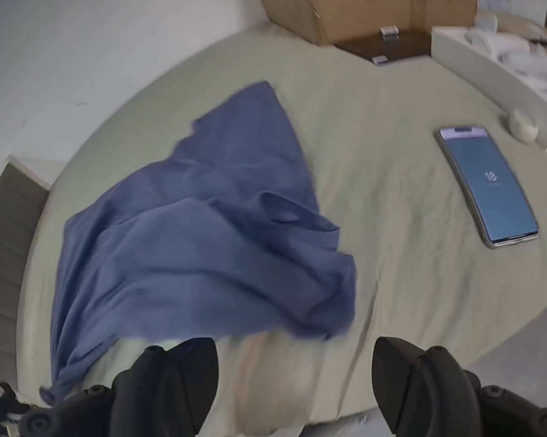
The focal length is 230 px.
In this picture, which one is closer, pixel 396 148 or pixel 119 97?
pixel 396 148

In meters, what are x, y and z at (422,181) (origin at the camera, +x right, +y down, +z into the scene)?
(0.152, -0.042, 0.203)

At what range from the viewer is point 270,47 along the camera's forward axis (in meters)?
0.518

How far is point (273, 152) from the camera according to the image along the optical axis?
28.5 cm

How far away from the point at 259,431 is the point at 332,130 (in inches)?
13.47

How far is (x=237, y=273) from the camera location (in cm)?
21.0

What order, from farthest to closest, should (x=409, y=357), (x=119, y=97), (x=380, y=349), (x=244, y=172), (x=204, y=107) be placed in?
1. (x=119, y=97)
2. (x=204, y=107)
3. (x=244, y=172)
4. (x=380, y=349)
5. (x=409, y=357)

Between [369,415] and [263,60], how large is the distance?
0.656 m

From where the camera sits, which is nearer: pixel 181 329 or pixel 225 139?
pixel 181 329

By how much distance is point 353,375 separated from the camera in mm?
146

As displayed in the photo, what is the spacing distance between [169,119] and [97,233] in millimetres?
301

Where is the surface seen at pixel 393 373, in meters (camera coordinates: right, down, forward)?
(0.048, 0.061, 0.069)

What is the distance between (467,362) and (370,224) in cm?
15.4

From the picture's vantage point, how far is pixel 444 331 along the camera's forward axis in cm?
13.5

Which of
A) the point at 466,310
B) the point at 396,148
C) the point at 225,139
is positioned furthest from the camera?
the point at 225,139

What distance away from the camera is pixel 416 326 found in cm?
14.6

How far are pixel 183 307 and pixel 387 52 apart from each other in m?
0.543

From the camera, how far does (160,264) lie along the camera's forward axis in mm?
246

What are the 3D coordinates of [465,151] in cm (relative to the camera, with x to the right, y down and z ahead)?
(21.6, -8.5, 19.6)

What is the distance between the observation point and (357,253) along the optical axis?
193mm

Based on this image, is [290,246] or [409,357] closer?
[409,357]

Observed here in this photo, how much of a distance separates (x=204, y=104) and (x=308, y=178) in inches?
13.30

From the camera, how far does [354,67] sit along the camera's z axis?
1.120 ft
